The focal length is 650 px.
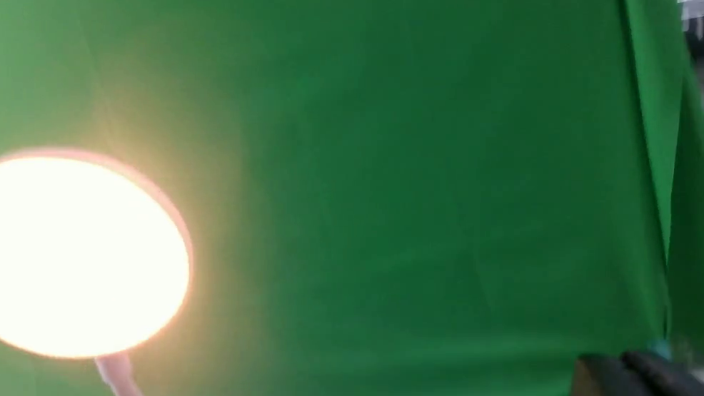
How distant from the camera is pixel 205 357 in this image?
0.697 metres

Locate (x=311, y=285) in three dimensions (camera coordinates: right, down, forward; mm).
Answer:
(-42, 91, 670)

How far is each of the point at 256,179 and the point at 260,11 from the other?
0.523 feet

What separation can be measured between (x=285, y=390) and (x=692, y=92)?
50.5 centimetres

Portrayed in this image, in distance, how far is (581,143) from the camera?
0.614 metres

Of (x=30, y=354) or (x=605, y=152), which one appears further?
(x=30, y=354)

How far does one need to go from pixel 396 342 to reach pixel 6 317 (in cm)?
47.8

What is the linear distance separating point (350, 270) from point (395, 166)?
0.117 meters

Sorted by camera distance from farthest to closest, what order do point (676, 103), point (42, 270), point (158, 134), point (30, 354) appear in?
point (30, 354)
point (158, 134)
point (676, 103)
point (42, 270)

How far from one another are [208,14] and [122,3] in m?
0.082

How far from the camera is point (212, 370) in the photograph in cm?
69.9

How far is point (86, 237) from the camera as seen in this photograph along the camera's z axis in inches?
9.07

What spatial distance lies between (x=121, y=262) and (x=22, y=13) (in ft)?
1.674

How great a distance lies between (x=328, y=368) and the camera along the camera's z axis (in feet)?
2.248

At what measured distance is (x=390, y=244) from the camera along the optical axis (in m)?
0.652

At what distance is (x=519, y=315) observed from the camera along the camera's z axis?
65.1cm

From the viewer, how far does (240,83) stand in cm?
63.4

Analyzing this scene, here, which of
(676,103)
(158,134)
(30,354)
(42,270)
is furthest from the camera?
(30,354)

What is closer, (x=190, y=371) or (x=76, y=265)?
(x=76, y=265)

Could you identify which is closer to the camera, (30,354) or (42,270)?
(42,270)

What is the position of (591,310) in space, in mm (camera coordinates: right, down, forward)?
(242, 113, 641)

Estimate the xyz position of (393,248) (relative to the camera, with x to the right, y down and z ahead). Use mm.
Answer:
(42, 51, 653)

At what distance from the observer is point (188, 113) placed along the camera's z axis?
0.645 metres
